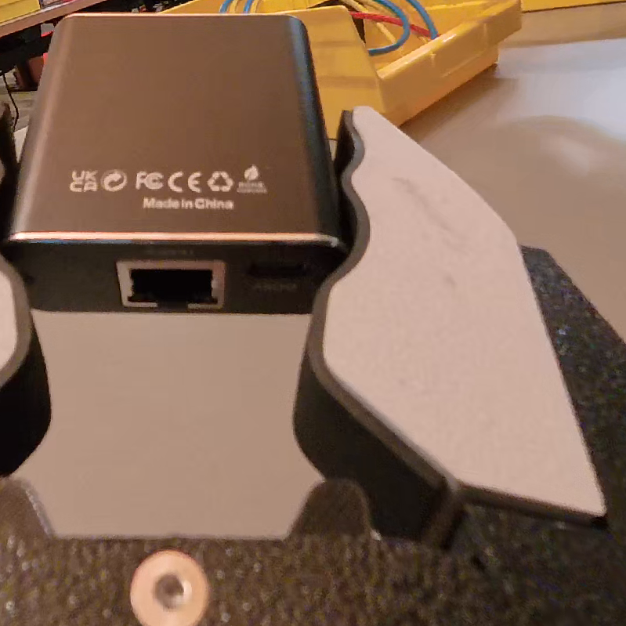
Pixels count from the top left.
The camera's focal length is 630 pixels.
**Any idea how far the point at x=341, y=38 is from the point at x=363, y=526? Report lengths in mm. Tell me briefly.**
The point at x=341, y=38 and the point at x=363, y=526 sit about 394 millimeters from each other.

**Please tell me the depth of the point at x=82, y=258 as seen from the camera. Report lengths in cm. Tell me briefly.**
From the lens, the point at x=82, y=258 is about 9.0 centimeters away.

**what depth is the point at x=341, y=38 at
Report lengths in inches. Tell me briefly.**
Looking through the camera, the point at x=341, y=38 is about 15.9 inches away.

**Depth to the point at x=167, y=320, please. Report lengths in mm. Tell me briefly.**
The point at x=167, y=320 sits 311 millimeters from the camera.

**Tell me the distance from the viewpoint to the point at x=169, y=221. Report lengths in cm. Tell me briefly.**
The point at x=169, y=221 appears at a camera distance of 9.1 centimeters.

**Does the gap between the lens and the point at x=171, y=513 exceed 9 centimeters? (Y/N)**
Y

